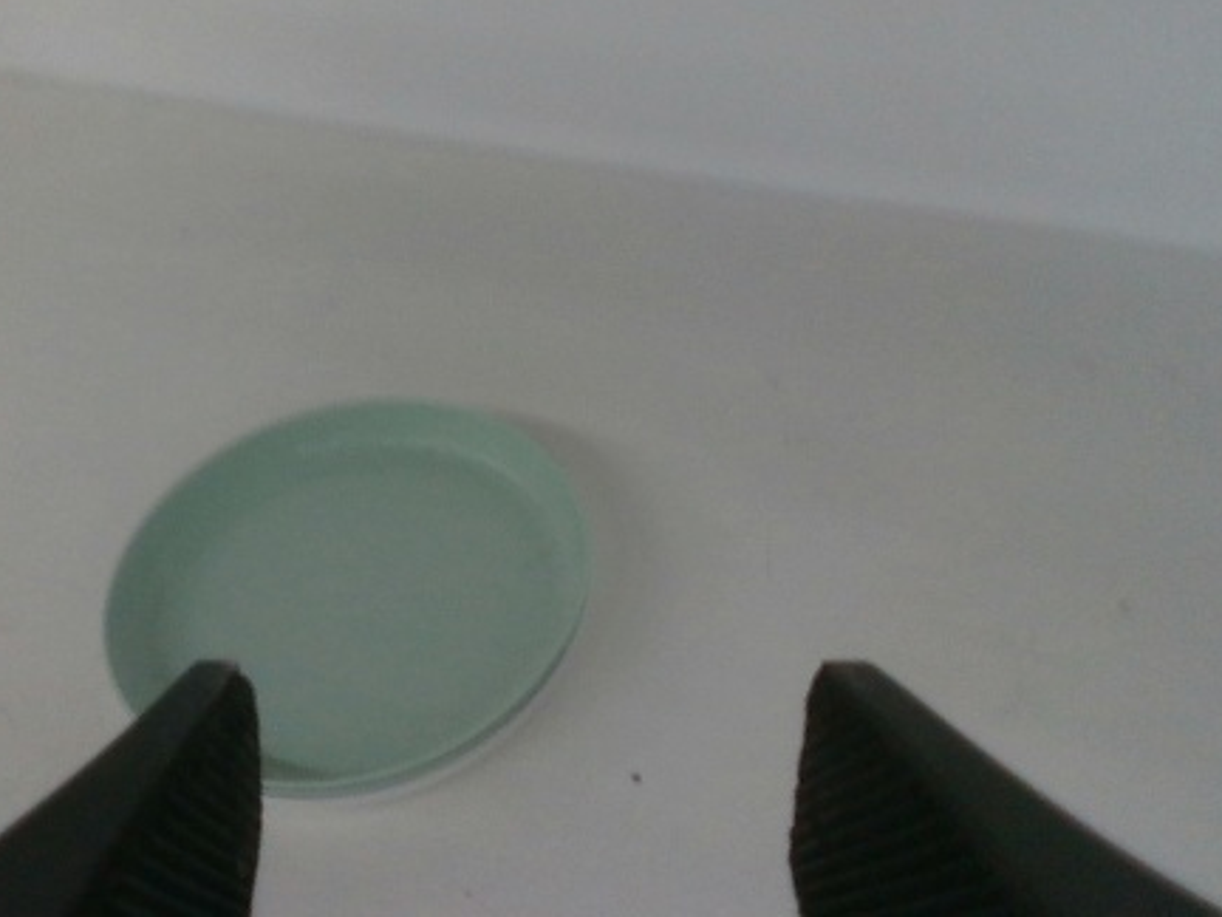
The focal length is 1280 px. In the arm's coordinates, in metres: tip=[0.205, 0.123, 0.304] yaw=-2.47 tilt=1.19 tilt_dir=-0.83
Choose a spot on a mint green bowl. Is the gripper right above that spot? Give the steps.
Mint green bowl: at (357, 558)
Going straight down, the gripper lands: below the picture
Error right in the picture ≈ -0.096 m
Error up in the picture ≈ 0.270 m
Picture right, in the arm's axes = (cos(yaw), sin(yaw)) = (cos(-2.47), sin(-2.47)) = (-0.783, -0.622)
Picture up, in the arm's axes = (-sin(yaw), cos(yaw)) = (0.622, -0.783)
Move = error right × picture right + error up × picture up = -0.096 × (-0.783, -0.622) + 0.270 × (0.622, -0.783) = (0.243, -0.152) m
Goal = tip + move = (0.205, 0.123) + (0.243, -0.152) = (0.448, -0.029) m
Distance to move = √(0.243² + (-0.152)²) = 0.287 m
Lined up (within 0.02 m)? 0.287 ≥ 0.02, so no
